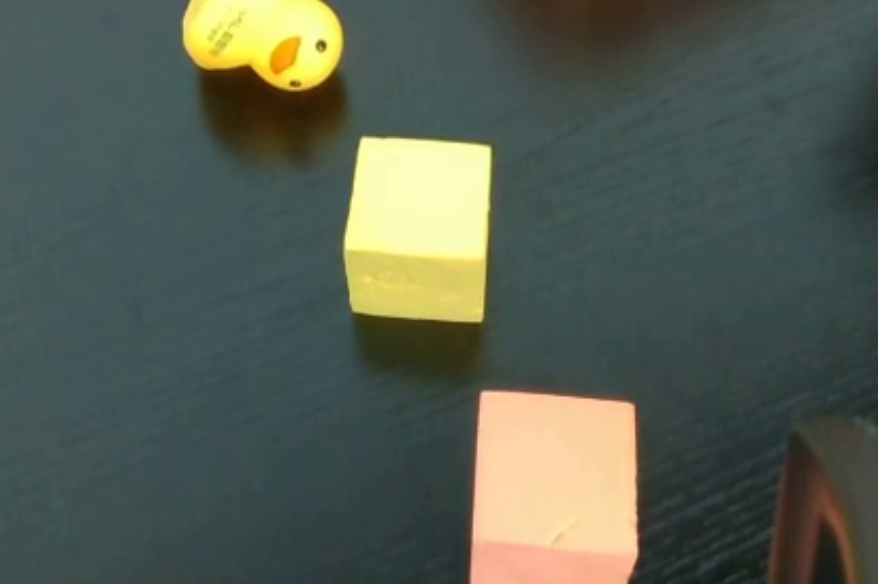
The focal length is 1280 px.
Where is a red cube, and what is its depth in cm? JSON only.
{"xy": [555, 495], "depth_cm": 29.9}
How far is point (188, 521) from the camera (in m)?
0.337
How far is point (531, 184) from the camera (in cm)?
39.5
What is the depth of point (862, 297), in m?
0.368
